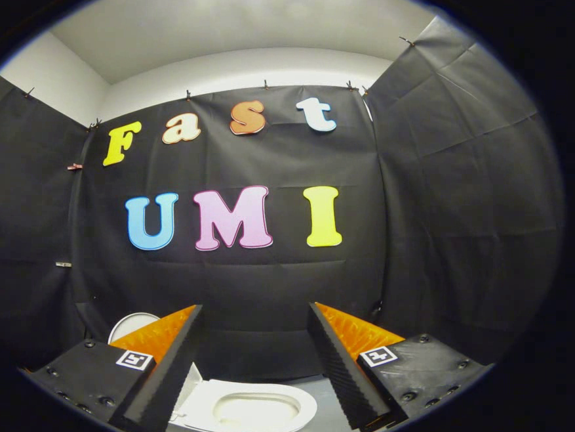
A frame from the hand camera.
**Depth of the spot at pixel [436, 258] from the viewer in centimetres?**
66.7 centimeters

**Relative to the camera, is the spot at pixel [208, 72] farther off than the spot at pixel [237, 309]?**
yep

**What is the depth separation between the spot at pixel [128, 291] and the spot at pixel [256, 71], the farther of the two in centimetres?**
62.8 centimeters

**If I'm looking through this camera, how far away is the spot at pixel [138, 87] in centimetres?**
146.3 centimeters

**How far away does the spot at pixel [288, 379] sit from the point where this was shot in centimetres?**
80.7 centimeters

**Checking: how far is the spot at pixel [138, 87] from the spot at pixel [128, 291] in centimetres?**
226.8 centimeters

